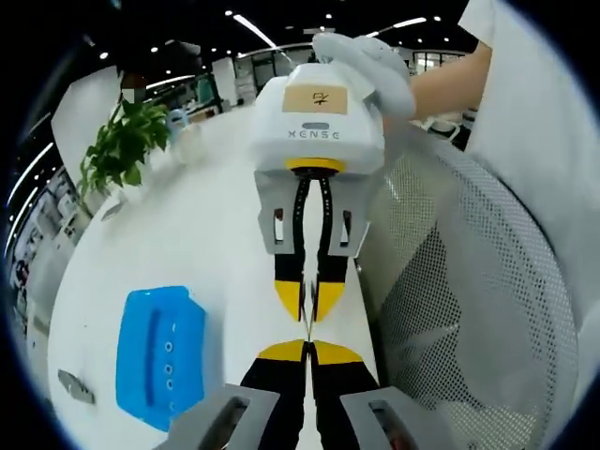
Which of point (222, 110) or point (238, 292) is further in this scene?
point (222, 110)

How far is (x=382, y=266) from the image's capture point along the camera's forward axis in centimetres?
25.2

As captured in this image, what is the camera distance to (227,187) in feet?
1.311

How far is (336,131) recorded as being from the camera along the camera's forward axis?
0.061m

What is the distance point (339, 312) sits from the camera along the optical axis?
20.7 cm

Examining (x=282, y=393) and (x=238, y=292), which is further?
(x=238, y=292)

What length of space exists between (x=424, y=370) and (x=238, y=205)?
38.6 cm

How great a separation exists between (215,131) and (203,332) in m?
0.966

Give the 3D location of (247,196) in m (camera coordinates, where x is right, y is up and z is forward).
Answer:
(-0.122, 0.093, 0.366)

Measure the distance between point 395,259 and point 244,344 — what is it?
212 millimetres

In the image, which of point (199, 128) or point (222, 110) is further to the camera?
point (222, 110)

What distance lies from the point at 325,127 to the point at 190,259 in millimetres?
303

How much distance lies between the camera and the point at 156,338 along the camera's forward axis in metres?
0.188

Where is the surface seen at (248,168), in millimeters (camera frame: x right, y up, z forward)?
(-151, 186, 445)

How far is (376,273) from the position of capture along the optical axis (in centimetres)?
25.2

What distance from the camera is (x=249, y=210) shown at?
0.337 m

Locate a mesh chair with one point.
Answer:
(468, 308)

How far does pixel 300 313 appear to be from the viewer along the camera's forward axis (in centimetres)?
16.5
